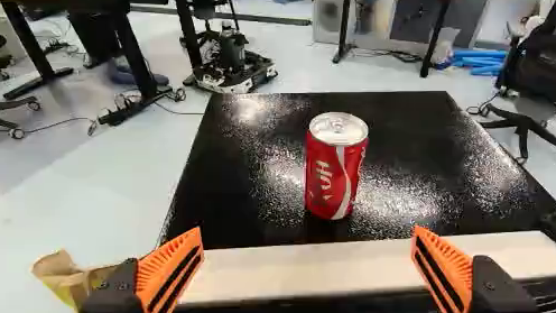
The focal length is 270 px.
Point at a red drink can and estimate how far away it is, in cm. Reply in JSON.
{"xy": [335, 167], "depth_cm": 24.6}
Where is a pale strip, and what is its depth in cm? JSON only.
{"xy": [327, 272], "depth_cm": 25.4}
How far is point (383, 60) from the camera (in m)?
2.846
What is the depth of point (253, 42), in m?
3.171
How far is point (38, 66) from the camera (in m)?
2.205
